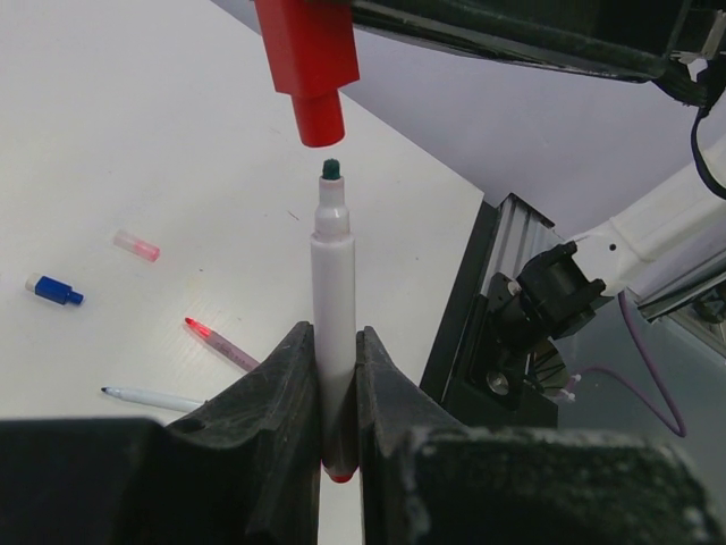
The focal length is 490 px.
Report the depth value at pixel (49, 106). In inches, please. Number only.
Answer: 19.4
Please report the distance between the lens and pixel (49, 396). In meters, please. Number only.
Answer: 0.345
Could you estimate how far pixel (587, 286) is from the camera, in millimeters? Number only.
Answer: 489
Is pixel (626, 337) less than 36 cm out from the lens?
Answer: no
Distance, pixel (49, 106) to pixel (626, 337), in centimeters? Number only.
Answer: 80.8
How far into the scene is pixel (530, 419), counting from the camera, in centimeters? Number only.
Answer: 54.9
